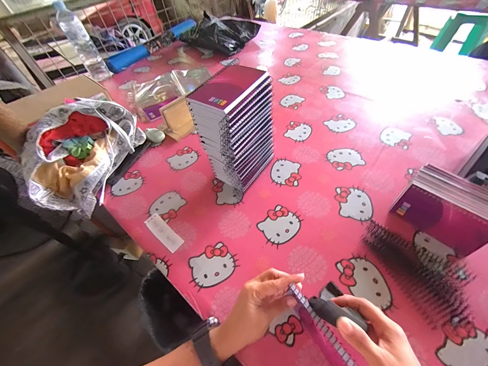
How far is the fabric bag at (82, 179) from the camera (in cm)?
52.6
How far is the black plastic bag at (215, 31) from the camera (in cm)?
104.0
